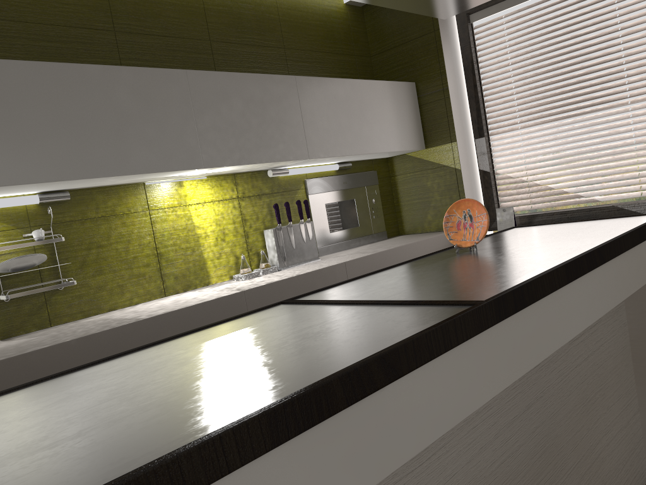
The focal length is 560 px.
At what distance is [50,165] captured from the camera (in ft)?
6.55

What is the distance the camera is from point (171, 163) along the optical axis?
2.33m

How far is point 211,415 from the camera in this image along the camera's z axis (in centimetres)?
77

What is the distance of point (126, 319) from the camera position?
7.03 feet

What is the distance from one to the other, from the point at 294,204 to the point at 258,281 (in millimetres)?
768

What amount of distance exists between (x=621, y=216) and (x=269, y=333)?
1.75m

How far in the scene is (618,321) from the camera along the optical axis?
227cm

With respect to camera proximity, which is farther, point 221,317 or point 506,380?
point 221,317

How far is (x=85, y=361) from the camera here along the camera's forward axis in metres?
1.91

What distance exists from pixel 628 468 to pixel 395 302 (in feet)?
5.21

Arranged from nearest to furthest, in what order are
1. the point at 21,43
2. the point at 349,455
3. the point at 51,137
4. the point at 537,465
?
the point at 349,455 → the point at 537,465 → the point at 51,137 → the point at 21,43

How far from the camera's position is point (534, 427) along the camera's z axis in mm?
1705

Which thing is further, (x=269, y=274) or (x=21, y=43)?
(x=269, y=274)

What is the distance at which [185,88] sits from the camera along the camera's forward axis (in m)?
2.41

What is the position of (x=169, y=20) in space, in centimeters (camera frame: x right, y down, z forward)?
(-76, -109, 276)

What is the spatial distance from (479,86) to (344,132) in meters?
1.02

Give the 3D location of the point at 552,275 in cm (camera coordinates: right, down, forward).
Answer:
(57, 8, 138)

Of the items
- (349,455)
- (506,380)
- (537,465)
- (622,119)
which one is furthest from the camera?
(622,119)

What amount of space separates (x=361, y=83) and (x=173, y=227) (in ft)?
4.53

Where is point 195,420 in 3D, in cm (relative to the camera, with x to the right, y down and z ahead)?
(-17, 24, 76)

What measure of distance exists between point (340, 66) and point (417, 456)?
9.30ft

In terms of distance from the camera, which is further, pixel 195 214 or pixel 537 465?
pixel 195 214

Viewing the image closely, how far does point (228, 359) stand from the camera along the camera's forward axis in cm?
107
